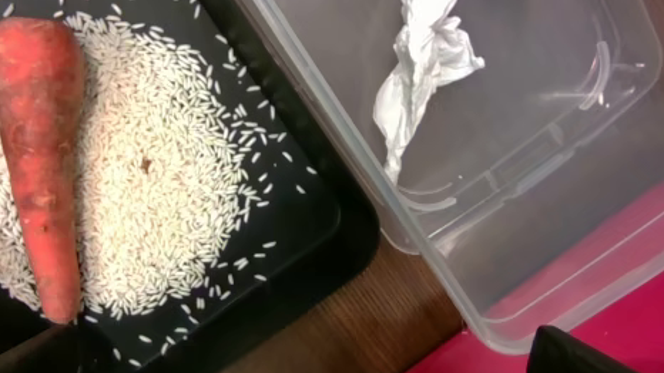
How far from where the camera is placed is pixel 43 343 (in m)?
0.080

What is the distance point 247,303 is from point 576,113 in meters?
0.217

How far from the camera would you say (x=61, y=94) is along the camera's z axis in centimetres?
19.0

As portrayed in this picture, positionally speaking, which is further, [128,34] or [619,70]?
[619,70]

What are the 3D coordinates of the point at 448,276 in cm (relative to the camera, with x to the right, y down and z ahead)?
(4.0, 3.2, 16.4)

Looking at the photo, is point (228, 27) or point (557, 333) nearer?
point (557, 333)

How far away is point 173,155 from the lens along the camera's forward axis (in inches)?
9.06

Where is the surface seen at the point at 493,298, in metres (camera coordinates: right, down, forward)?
(0.098, 0.068, 0.287)

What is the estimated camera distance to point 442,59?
0.783ft

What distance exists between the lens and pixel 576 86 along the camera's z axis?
0.270 meters

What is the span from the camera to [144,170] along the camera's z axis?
0.743 ft

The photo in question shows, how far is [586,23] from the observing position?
0.864ft

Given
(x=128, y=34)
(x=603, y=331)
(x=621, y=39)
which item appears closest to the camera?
(x=128, y=34)

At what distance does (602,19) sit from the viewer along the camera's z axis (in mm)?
265

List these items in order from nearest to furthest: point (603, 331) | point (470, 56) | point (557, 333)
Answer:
point (557, 333) < point (470, 56) < point (603, 331)

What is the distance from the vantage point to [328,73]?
24.1 cm

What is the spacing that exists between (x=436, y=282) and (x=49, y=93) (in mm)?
226

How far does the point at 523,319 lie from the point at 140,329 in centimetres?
22.7

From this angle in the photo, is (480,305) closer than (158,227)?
No

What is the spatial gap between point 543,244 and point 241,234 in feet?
0.597

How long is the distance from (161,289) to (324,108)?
0.503ft

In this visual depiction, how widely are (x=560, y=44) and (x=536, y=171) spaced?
0.236ft

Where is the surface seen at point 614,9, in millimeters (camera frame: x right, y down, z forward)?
(158, -100, 265)
